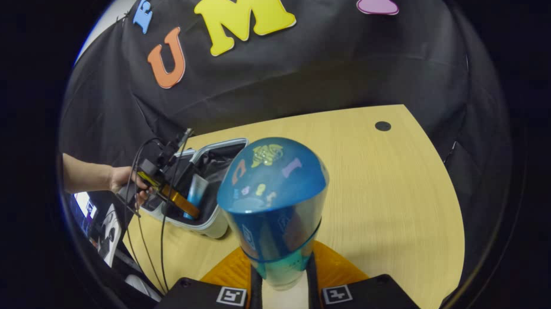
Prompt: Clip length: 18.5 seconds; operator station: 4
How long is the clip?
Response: 18.5 seconds

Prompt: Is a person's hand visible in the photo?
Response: Yes, a hand is reaching in from the left.

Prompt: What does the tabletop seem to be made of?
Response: Light wood or wood laminate

Prompt: From the camera's point of view, is the wooden table @ (383, 198) or the shiny blue bottle @ (273, 204) farther away? Use a full sentence.
Response: Between the shiny blue bottle @ (273, 204) and the wooden table @ (383, 198), the one lying at greater depth is the wooden table.

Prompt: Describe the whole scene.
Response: A gripper is holding a shiny blue object above a light table. To the left, a hand holds a black device with cables near a grey bin with a dark lining. Colourful letters hang on a black cloth behind the table.

